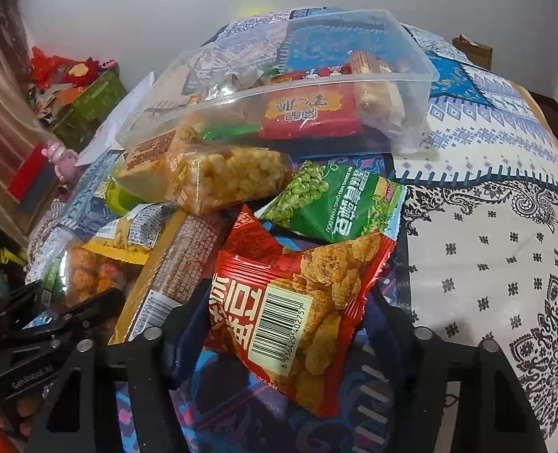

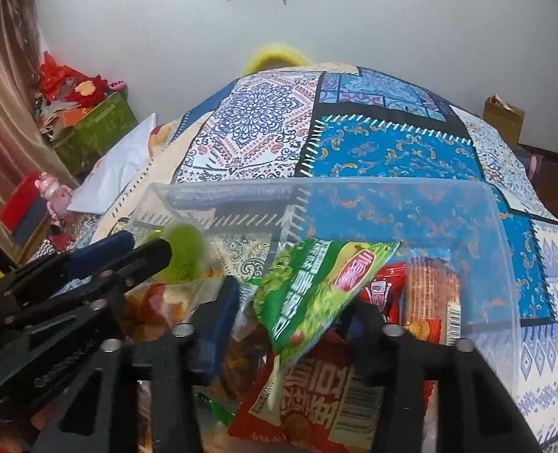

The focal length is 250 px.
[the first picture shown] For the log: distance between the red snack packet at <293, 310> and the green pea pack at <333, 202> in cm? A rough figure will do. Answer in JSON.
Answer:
{"value_cm": 7}
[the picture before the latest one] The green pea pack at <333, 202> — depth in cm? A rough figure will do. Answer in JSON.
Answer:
{"value_cm": 13}
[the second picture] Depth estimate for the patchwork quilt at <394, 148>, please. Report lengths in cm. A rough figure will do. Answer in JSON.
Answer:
{"value_cm": 26}
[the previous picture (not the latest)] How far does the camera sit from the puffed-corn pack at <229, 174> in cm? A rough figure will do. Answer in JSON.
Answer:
{"value_cm": 13}
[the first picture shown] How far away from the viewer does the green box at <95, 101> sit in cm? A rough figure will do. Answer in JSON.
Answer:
{"value_cm": 106}
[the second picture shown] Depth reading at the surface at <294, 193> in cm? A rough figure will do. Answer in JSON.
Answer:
{"value_cm": 24}
